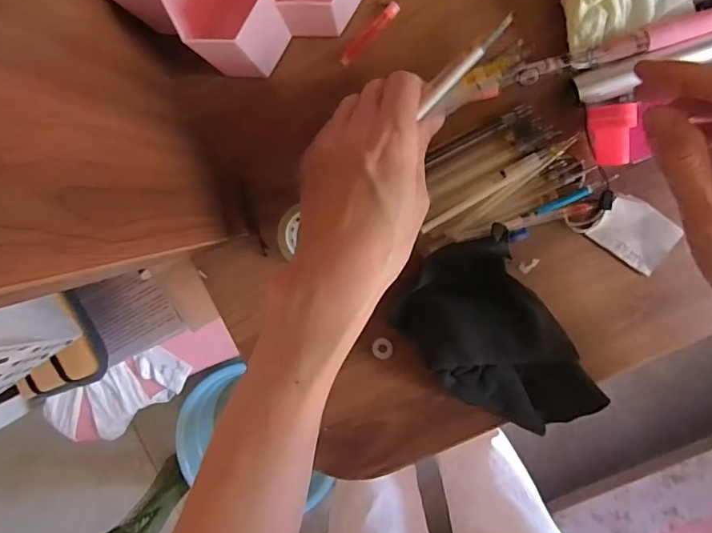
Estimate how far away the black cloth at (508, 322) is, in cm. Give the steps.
Edge pixels: (432, 252), (543, 435)
Actual size ≈ 14.1 cm
Size in pixels = √((543 − 432)² + (435 − 252)²) = 214 px
Focal length ≈ 460 px
Distance from the camera = focal length × actual size ÷ size in pixels = 460 × 14.1 ÷ 214 = 30.3 cm
